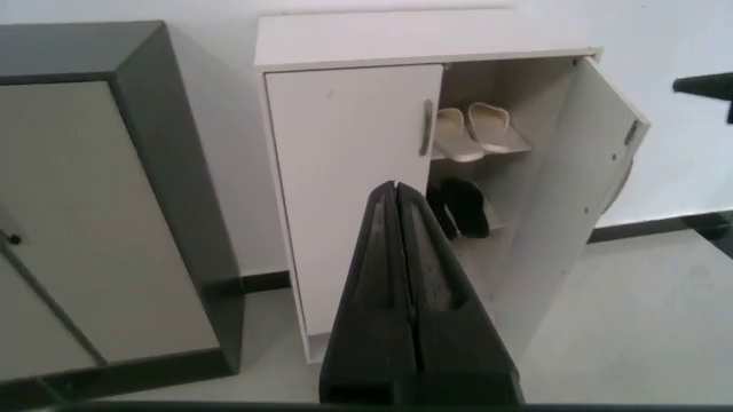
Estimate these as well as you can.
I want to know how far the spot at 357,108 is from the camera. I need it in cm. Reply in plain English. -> Looking through the camera, the spot at 357,108 is about 51.2 centimeters away.
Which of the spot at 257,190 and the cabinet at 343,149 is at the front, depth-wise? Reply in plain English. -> Of the spot at 257,190 and the cabinet at 343,149, the lower depth value goes to the cabinet at 343,149.
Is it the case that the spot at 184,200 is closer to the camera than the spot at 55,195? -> Nope.
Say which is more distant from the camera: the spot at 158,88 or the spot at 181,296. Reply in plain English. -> Of the spot at 158,88 and the spot at 181,296, the one sitting further away is the spot at 181,296.
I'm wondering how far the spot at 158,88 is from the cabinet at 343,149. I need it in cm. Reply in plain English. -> Measured in 3D, the distance from the cabinet at 343,149 to the spot at 158,88 is 30.3 centimeters.
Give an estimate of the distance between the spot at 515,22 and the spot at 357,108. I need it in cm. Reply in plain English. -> In the real scene, the spot at 515,22 and the spot at 357,108 are separated by 36.8 centimeters, point to point.
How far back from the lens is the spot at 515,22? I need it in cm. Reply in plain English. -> From the look of it, the spot at 515,22 is 65.8 centimeters from the camera.
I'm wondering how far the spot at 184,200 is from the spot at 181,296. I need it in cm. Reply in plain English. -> Measured in 3D, the distance from the spot at 181,296 to the spot at 184,200 is 18.4 centimeters.
